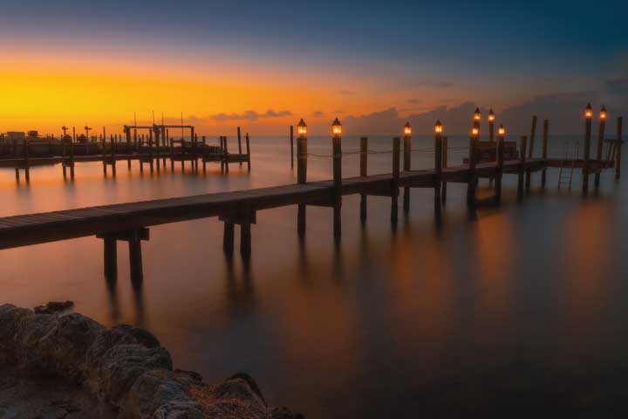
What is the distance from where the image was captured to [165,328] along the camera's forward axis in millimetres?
7320

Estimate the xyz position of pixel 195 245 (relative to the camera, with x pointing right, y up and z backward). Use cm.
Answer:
(-269, -82, -1233)

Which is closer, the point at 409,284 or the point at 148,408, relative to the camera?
the point at 148,408

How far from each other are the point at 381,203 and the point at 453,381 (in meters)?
13.7

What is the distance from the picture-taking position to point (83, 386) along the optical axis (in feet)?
14.5

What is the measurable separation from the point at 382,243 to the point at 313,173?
24.6m

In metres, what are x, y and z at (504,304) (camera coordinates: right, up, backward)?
(2.99, -1.49, -8.52)

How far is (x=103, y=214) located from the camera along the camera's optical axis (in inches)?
313

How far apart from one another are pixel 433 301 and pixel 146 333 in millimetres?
5244

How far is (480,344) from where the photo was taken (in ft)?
22.4

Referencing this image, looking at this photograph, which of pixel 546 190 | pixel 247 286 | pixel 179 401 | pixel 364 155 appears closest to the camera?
pixel 179 401

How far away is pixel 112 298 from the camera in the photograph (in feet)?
27.7

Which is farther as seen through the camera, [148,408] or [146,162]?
[146,162]

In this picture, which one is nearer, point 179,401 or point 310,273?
point 179,401

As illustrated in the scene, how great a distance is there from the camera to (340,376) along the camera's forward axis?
5922mm

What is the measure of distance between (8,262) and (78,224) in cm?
467

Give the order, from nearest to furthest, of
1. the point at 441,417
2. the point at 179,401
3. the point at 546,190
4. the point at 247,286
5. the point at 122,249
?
the point at 179,401 → the point at 441,417 → the point at 247,286 → the point at 122,249 → the point at 546,190

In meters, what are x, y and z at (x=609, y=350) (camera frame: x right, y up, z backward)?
(3.61, -1.72, -6.64)

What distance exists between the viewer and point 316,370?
6109mm

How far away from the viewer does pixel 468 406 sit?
5270mm

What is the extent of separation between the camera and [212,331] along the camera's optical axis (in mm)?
7258

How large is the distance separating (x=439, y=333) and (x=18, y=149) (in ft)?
101

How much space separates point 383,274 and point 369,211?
733cm
